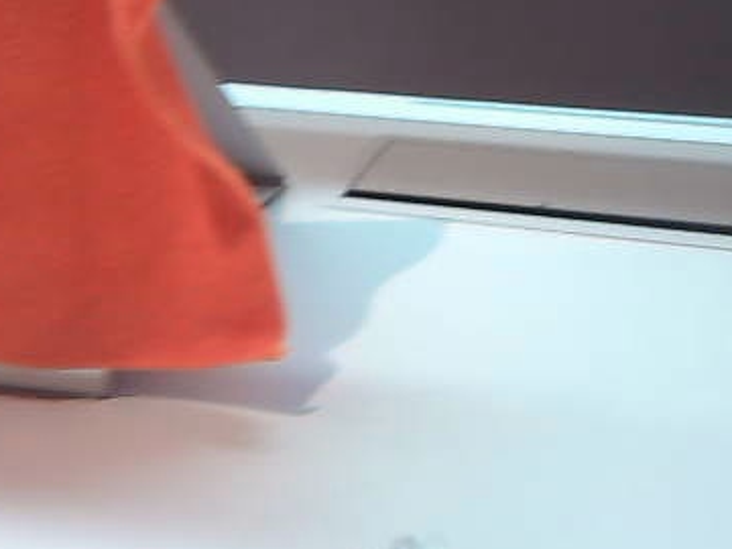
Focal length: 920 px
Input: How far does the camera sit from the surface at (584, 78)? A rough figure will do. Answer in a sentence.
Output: The image puts the surface at (584, 78) at a depth of 59 centimetres.
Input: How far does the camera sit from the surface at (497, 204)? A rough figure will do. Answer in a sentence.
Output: The image puts the surface at (497, 204) at a depth of 54 centimetres.
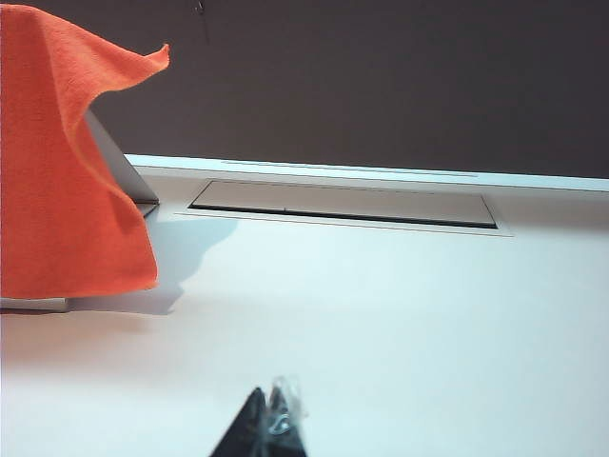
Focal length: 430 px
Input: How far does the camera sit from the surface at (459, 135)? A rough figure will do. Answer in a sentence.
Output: The image puts the surface at (459, 135) at a depth of 57 centimetres.
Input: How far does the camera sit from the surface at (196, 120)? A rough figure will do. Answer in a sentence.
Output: The image puts the surface at (196, 120) at a depth of 61 centimetres.
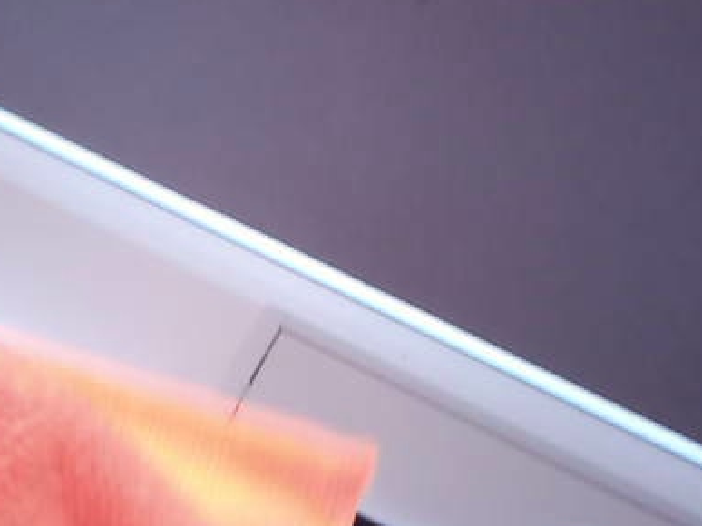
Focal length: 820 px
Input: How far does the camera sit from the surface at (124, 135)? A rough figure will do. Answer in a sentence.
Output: The image puts the surface at (124, 135) at a depth of 43 centimetres.
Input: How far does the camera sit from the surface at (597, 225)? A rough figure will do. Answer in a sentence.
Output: The image puts the surface at (597, 225) at a depth of 38 centimetres.
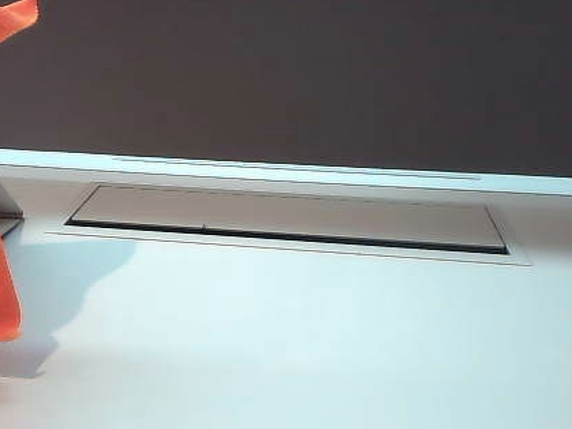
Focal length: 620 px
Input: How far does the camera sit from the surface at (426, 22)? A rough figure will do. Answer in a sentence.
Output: The image puts the surface at (426, 22) at a depth of 56 centimetres.
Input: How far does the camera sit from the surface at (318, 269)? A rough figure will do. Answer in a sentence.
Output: The image puts the surface at (318, 269) at a depth of 48 centimetres.
